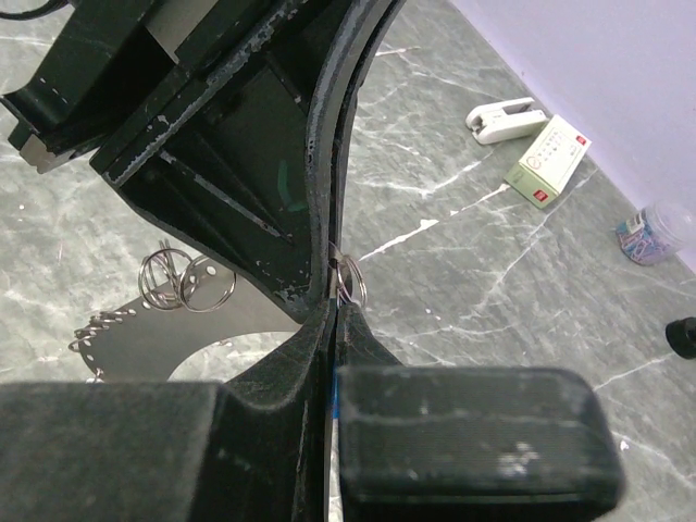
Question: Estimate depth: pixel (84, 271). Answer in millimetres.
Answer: 304 mm

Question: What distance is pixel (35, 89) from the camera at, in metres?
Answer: 0.099 m

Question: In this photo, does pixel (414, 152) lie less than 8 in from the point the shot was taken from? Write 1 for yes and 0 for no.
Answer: 0

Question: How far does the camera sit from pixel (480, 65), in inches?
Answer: 22.7 in

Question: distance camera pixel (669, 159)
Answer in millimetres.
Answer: 512 mm

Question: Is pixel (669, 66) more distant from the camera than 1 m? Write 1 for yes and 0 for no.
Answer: 0

